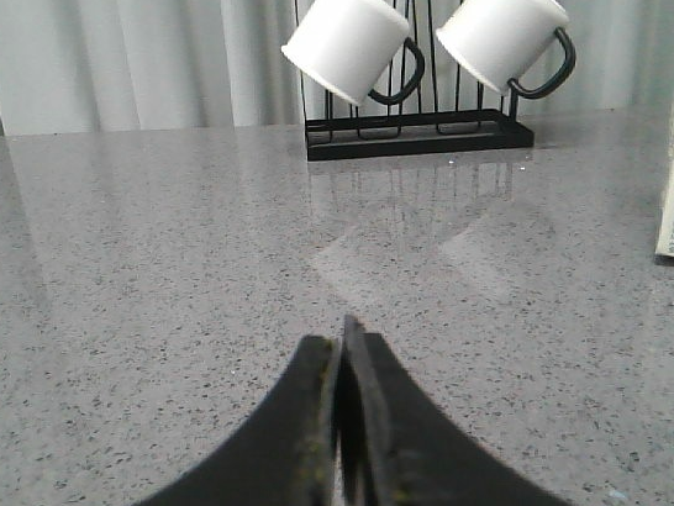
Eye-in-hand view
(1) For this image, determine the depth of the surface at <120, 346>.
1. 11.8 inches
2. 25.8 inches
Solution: 1.
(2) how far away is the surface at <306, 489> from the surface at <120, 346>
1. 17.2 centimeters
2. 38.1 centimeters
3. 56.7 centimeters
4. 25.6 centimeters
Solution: 4.
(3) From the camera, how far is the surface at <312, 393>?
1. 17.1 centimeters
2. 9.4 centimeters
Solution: 2.
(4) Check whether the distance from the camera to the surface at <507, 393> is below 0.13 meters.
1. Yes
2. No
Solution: 2.
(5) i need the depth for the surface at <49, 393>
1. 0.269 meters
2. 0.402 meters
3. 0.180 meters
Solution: 1.
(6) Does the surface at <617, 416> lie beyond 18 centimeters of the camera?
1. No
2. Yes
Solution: 2.
